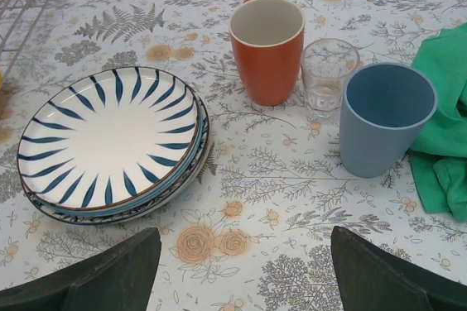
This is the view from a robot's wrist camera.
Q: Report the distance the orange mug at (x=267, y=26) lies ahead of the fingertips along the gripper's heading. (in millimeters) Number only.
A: 312
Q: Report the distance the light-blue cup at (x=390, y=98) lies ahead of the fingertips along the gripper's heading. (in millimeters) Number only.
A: 195
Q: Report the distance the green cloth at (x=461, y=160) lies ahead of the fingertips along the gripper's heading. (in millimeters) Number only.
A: 141
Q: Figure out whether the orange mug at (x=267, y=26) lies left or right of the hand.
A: right
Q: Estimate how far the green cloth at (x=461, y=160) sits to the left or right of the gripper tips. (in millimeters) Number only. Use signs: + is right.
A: 205
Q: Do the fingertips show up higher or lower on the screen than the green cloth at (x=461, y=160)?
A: Lower.
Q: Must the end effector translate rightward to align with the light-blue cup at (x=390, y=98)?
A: Yes.
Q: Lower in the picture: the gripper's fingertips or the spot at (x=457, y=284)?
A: The spot at (x=457, y=284).
